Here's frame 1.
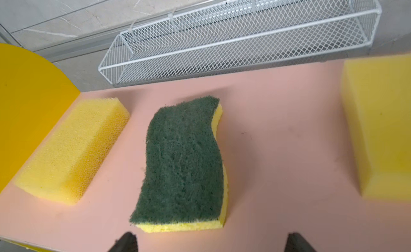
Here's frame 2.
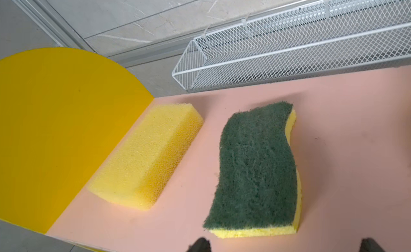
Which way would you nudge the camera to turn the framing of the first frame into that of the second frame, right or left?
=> left
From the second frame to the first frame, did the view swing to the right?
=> yes
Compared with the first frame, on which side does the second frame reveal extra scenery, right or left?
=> left
